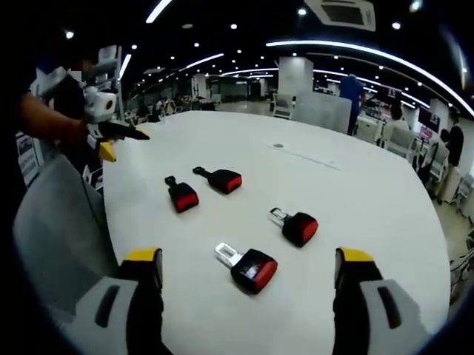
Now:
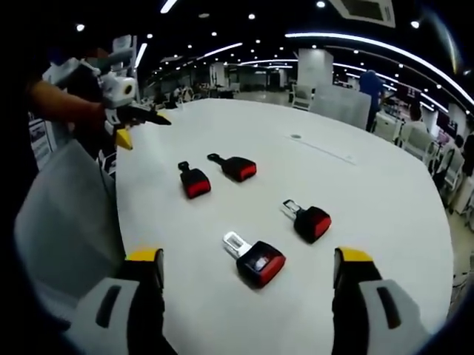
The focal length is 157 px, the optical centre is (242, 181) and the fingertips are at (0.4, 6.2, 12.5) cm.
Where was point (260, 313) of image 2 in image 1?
[258, 317]
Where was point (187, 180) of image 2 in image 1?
[175, 195]
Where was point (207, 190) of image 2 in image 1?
[195, 203]
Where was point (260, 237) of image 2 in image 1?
[251, 245]
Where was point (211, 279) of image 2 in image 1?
[207, 288]
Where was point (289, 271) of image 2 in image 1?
[281, 276]
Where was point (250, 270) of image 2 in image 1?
[245, 277]
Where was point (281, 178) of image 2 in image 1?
[266, 187]
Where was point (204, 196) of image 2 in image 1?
[192, 209]
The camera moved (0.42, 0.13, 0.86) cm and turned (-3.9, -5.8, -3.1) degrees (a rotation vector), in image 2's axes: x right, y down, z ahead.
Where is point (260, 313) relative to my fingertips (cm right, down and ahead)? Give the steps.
In image 1: (258, 317)
Lens distortion: too large to triangulate
Depth ≈ 13.3 cm
Right of the camera ≈ 2.1 cm
Down from the camera ≈ 15.2 cm
Offset = (right, down, depth) - fingertips = (2.1, 15.2, 13.3) - (0.4, 6.2, 12.5) = (1.7, 9.0, 0.8) cm
Between the fingers? no
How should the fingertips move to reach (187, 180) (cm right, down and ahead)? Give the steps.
In image 1: (175, 195)
Lens distortion: small
Corrected for the turn = (175, 195) rotated by (3.9, 5.8, 3.1) degrees = (193, 181)
Parallax in x = 193 - 187 = 6 px, too small to triangulate
Depth ≈ 28.5 cm
Right of the camera ≈ -10.3 cm
Down from the camera ≈ -0.2 cm
Offset = (right, down, depth) - fingertips = (-10.3, -0.2, 28.5) - (0.4, 6.2, 12.5) = (-10.7, -6.4, 16.0) cm
Between the fingers? no
